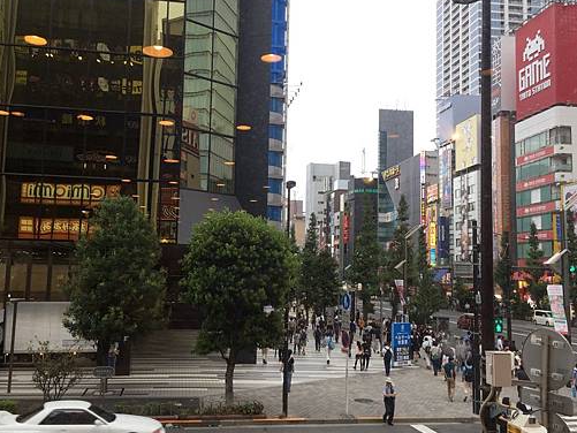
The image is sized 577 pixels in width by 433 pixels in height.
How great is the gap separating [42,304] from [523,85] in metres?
68.4

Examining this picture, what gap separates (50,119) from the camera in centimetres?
2797

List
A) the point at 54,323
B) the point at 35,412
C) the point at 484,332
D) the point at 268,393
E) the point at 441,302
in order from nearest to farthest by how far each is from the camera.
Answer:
the point at 484,332
the point at 35,412
the point at 268,393
the point at 54,323
the point at 441,302

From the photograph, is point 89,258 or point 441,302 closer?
point 89,258

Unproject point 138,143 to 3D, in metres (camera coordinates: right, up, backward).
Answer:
(-7.68, 3.75, -28.61)

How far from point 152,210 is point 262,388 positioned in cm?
1103

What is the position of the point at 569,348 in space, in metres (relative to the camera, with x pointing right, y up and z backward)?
(2.65, -1.24, -5.43)

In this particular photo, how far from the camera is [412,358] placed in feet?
106

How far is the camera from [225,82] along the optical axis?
31358 mm

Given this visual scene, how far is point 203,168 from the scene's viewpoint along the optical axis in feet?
99.8

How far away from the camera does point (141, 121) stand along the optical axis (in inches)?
1126

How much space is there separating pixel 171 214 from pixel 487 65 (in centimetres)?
2162

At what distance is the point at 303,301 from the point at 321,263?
4.68 meters

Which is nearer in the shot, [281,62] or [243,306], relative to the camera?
[243,306]

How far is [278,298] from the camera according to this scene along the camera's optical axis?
743 inches

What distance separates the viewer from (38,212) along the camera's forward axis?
91.0 ft

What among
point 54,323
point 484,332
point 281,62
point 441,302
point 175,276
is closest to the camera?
point 484,332

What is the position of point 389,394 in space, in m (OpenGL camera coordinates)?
(3.06, -5.39, -17.23)

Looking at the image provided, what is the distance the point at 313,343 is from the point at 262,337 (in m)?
22.3

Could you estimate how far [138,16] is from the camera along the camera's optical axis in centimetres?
2883

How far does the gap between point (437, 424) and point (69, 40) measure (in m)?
24.3

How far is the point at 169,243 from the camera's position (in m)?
29.0

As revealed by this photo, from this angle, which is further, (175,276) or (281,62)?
(281,62)
